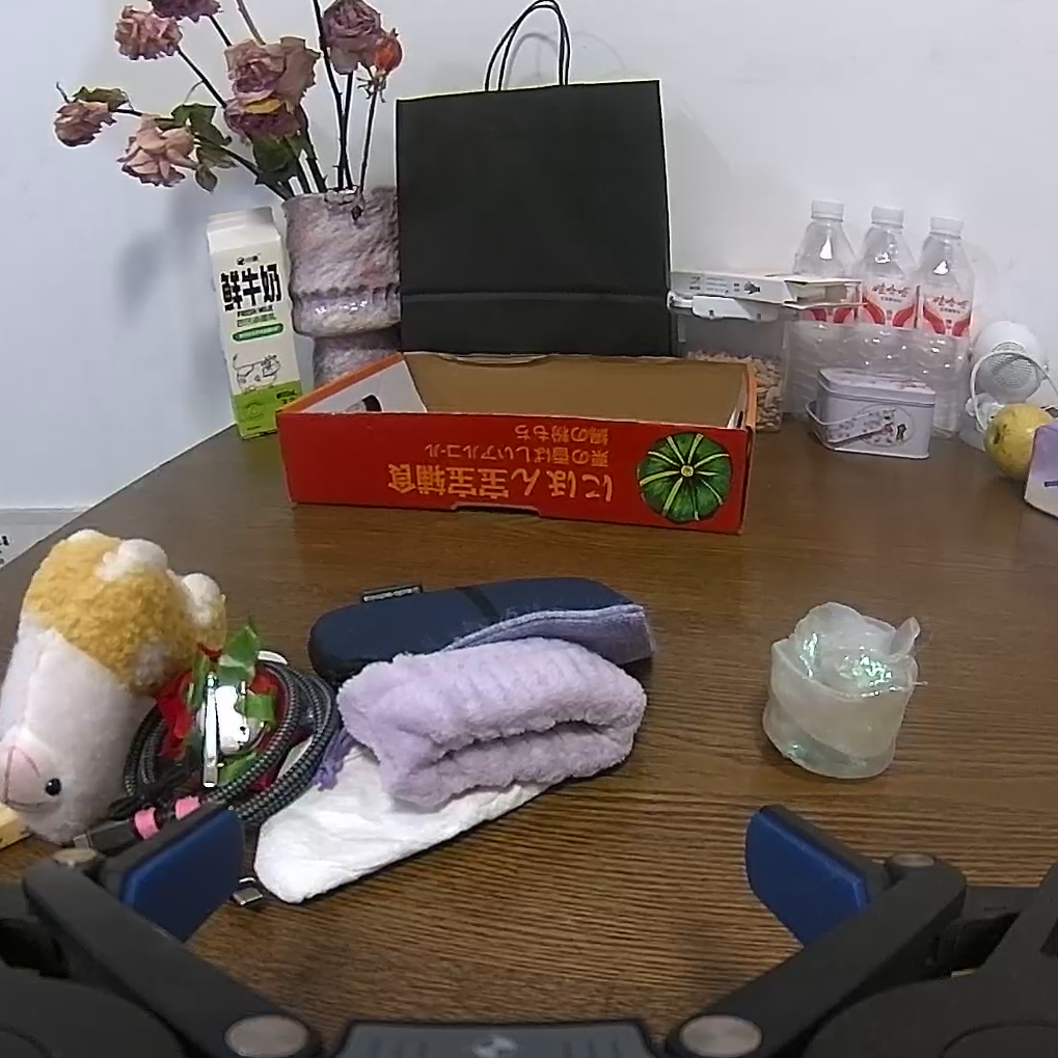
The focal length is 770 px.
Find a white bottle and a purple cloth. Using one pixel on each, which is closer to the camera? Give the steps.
White bottle: pixel (948, 275), depth ≈ 59.6 cm
Purple cloth: pixel (533, 711), depth ≈ 25.0 cm
Comparison: 25.0 < 59.6
Answer: purple cloth
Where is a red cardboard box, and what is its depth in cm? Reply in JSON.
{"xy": [590, 439], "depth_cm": 46.3}
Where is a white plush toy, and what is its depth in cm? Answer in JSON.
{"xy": [106, 626], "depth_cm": 25.1}
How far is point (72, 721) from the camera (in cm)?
24.4
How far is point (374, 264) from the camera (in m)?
0.68
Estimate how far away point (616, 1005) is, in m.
0.20
